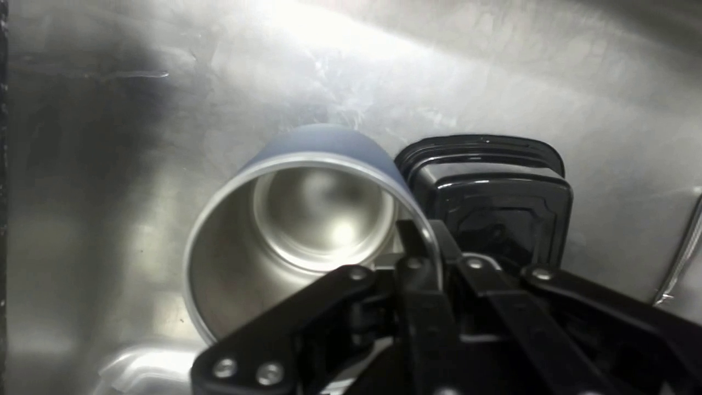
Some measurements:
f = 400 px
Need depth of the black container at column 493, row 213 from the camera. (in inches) 11.0
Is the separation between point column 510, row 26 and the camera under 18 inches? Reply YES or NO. YES.
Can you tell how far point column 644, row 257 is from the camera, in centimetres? 36.4
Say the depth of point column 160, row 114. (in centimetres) 28.1
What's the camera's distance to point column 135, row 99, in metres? 0.276
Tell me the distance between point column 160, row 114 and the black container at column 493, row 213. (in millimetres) 242
